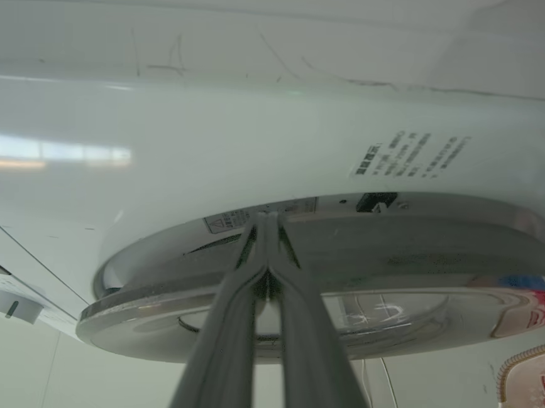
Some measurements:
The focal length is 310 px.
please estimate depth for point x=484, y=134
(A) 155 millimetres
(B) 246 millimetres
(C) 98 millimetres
A

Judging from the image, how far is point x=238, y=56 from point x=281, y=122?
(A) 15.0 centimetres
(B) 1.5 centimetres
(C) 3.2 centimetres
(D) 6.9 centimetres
C

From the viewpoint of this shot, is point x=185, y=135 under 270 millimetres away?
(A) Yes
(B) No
A

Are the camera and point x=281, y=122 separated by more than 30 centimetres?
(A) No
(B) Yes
A

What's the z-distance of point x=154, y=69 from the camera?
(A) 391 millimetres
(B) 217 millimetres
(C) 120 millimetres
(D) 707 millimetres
C

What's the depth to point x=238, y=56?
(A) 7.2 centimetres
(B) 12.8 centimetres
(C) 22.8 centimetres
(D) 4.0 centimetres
B

